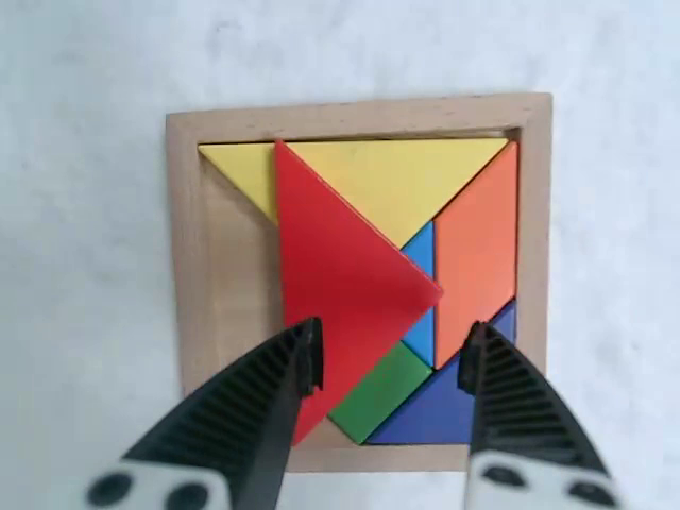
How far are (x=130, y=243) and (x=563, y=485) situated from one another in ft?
0.469

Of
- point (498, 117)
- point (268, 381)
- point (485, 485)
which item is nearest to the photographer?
point (485, 485)

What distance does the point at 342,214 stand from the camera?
0.478 feet

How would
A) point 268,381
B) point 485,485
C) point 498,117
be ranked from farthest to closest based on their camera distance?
1. point 498,117
2. point 268,381
3. point 485,485

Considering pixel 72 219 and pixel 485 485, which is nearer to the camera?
pixel 485 485

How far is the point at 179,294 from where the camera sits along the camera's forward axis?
0.161 m

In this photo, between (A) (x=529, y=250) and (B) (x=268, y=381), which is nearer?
(B) (x=268, y=381)

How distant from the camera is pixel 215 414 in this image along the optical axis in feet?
0.296

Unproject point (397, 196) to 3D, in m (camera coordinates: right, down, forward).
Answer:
(0.014, -0.018, 0.148)

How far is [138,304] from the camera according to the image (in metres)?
0.164

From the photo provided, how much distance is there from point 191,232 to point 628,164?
141 mm

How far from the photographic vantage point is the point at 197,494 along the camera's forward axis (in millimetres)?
72

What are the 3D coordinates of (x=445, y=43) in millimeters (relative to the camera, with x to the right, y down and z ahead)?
(29, -66, 149)

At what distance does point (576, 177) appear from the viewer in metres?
0.153

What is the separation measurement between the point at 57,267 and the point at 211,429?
110 mm

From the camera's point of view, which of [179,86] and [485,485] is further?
[179,86]

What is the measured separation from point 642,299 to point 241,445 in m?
0.138

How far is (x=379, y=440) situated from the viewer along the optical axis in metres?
0.159

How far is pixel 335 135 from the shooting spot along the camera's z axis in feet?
0.486

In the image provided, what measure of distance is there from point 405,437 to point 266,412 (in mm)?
80

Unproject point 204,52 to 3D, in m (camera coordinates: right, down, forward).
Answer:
(-0.046, -0.064, 0.151)

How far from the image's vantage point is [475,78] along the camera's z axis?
150mm

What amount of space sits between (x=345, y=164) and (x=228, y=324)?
68 millimetres
